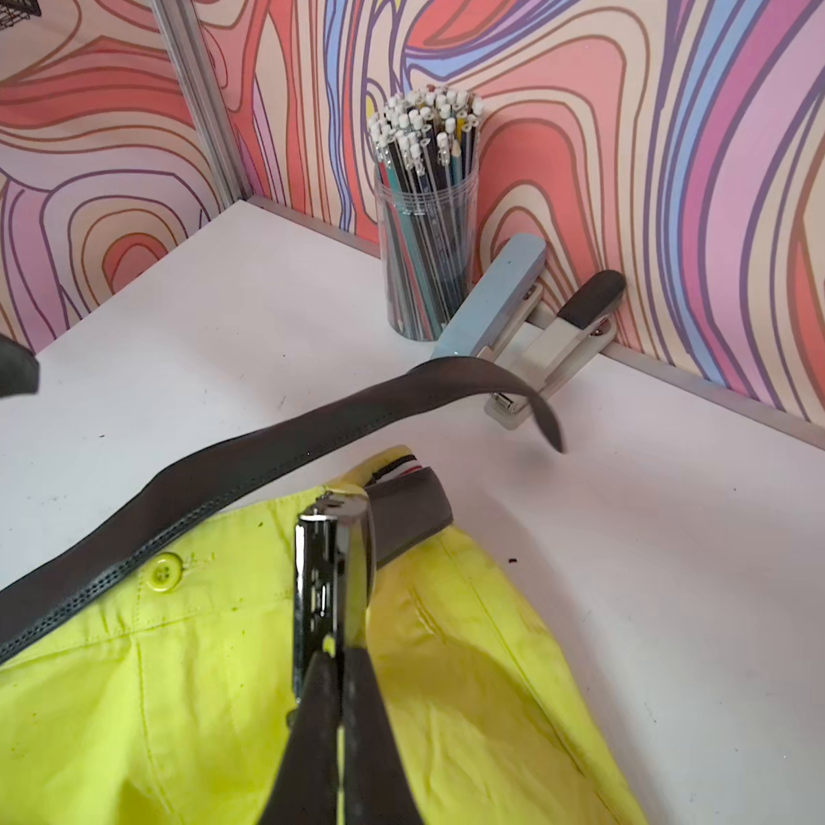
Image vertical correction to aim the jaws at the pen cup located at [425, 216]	Up
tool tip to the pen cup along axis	33.4 centimeters
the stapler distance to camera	40.6 centimeters
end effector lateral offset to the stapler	Right: 13.1 centimeters
